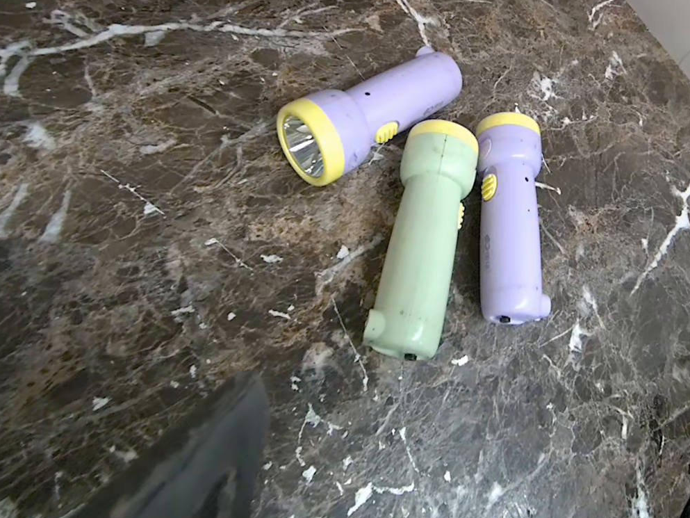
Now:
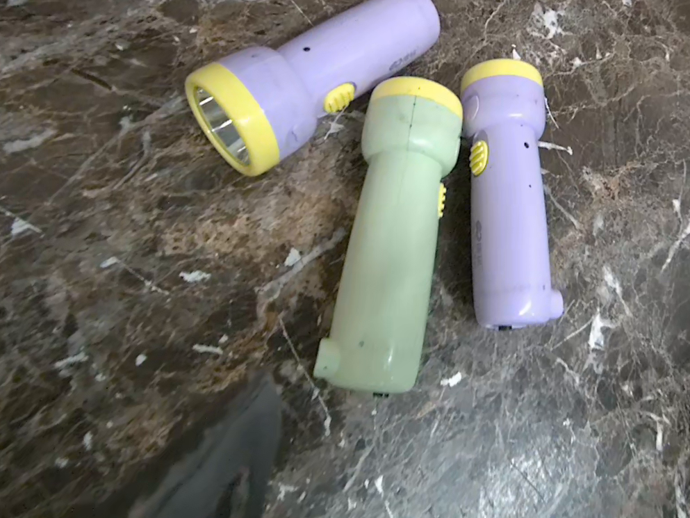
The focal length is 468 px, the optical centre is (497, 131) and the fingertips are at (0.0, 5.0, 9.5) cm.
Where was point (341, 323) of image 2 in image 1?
[385, 297]
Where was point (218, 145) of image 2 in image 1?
[293, 161]
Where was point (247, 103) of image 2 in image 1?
[328, 128]
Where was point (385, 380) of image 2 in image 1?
[418, 344]
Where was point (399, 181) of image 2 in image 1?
[431, 197]
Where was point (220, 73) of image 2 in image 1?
[309, 105]
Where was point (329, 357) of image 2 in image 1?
[377, 321]
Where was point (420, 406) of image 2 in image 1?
[435, 378]
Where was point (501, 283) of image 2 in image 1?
[504, 281]
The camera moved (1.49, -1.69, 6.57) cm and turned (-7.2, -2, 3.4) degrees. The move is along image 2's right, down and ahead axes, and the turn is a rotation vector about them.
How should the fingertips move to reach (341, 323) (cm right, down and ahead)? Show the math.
In image 1: (385, 297)
Lens distortion: small
Corrected for the turn = (385, 297) rotated by (7.2, 2, -3.4) degrees = (414, 238)
Shift in y = 238 − 323 = -85 px
Pixels from centre = 238 − 131 = 107 px
Depth = (focal length × move down − pixels from centre × move ahead) / shift = (468 × (-1.69) − 107 × 6.57) / (-85) = (-790.92 − 702.99) / (-85) = -1493.91 / (-85) = 17.6 cm
Right of the camera ≈ -5.8 cm
Down from the camera ≈ 6.7 cm
From the fingertips = (right, down, depth) − fingertips = (-5.8, 6.7, 17.6) − (0.0, 5.0, 9.5) = (-5.8, 1.7, 8.1) cm
Between the fingers? no
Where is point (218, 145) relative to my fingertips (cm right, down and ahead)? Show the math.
In image 1: (293, 161)
Lens distortion: small
Corrected for the turn = (293, 161) rotated by (7.2, 2, -3.4) degrees = (313, 114)
Shift in x = 313 − 218 = 95 px
Pixels from centre = 313 − 497 = -184 px
Depth = (focal length × move right − pixels from centre × move ahead) / shift = (468 × 1.49 − (-184) × 6.57) / 95 = (697.32 − (-1208.88)) / 95 = 1906.2 / 95 = 20.1 cm
Right of the camera = (x − centre x) × depth / focal length = (218 − 497) × 20.1 / 468 = -12.0 cm
Down from the camera = (y − centre y) × depth / focal length = (145 − 131) × 20.1 / 468 = 0.6 cm
From the fingertips = (right, down, depth) − fingertips = (-12.0, 0.6, 20.1) − (0.0, 5.0, 9.5) = (-12.0, -4.4, 10.6) cm
Between the fingers? no
